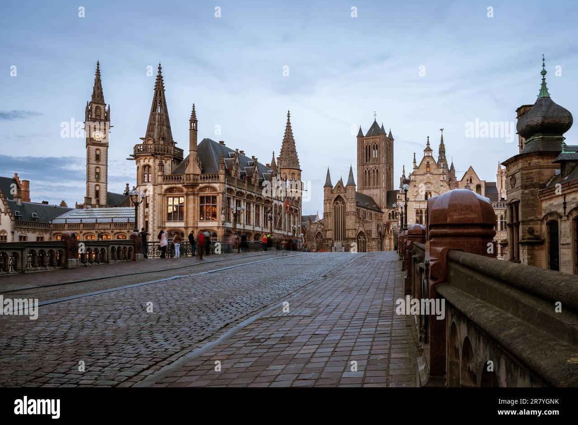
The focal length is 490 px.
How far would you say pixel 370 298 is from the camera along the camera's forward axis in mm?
10078

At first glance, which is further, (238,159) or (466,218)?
(238,159)

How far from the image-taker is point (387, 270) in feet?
58.7

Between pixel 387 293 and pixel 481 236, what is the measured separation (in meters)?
8.08

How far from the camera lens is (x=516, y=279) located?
198cm

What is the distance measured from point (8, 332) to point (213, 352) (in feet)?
11.4

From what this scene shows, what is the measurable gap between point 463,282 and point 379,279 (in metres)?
11.8

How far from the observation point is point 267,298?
11.1m

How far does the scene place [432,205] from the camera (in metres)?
3.47

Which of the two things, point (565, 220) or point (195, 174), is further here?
point (195, 174)

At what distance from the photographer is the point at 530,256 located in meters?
27.2

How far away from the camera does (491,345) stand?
224cm

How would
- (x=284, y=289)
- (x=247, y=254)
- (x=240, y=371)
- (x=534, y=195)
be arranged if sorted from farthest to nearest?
1. (x=247, y=254)
2. (x=534, y=195)
3. (x=284, y=289)
4. (x=240, y=371)

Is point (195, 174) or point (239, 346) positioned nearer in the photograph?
point (239, 346)

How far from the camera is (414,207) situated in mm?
71594

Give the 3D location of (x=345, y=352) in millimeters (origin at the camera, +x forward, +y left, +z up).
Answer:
(5548, -643, -1587)

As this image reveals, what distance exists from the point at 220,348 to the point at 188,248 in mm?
30499

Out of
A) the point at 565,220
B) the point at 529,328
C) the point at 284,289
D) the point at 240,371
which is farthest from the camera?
the point at 565,220

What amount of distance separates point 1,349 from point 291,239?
1822 inches

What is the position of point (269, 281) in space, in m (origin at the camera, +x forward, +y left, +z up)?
(15.00, 0.59, -2.12)

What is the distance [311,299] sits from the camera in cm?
1049

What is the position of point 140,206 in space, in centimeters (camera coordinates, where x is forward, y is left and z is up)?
(5582, 1704, 70)
